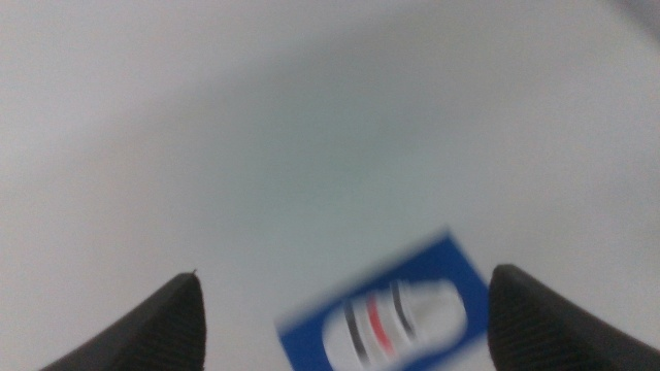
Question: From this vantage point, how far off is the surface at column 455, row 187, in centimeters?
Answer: Approx. 52.9 cm

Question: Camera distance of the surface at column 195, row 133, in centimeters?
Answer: Approx. 59.0 cm

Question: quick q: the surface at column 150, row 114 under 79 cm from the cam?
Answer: Yes

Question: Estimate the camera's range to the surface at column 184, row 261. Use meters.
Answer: Approx. 0.497 m

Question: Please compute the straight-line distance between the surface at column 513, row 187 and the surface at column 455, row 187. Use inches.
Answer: Approx. 2.5 in

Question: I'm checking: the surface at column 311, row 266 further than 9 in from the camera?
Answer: Yes

